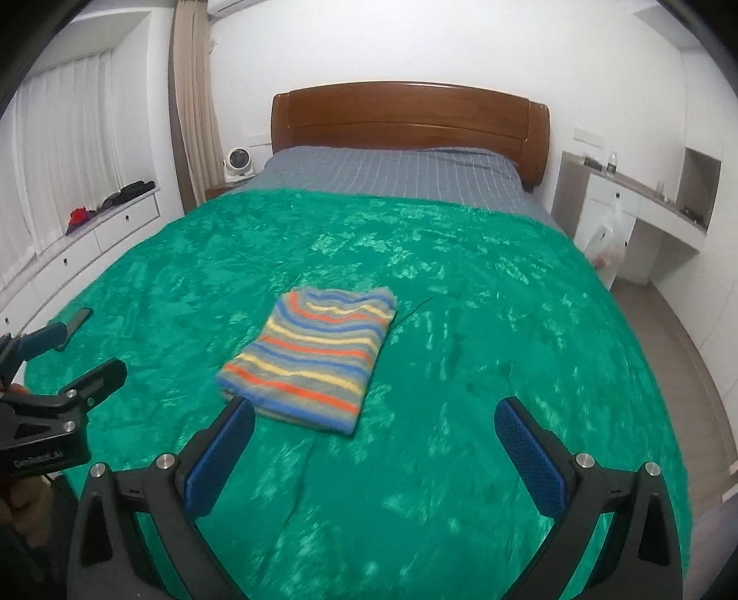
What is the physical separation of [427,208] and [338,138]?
1058 mm

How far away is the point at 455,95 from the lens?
4.105 feet

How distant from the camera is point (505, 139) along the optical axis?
1.329 m

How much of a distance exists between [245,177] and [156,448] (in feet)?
6.643

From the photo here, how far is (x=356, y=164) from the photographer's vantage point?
1348mm

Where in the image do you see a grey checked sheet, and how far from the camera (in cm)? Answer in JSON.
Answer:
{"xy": [397, 171], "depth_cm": 128.1}

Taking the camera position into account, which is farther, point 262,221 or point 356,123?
point 356,123

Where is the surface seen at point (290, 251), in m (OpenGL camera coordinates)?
(-0.199, 0.159, -0.658)

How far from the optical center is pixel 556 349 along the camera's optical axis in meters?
0.403

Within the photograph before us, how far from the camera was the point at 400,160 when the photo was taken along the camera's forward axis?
4.415 ft

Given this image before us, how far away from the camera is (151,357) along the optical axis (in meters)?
0.378

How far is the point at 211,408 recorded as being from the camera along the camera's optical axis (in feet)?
1.041

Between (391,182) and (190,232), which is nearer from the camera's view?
(190,232)

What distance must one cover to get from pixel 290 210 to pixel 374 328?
0.700 meters

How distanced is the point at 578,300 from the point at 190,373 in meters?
0.740

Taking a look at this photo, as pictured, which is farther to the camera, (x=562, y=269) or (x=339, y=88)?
(x=339, y=88)

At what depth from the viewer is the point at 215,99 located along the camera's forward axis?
1461 millimetres

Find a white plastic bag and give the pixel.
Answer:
(611,237)

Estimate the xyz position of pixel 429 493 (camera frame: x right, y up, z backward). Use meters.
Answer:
(0.059, -0.182, -0.247)
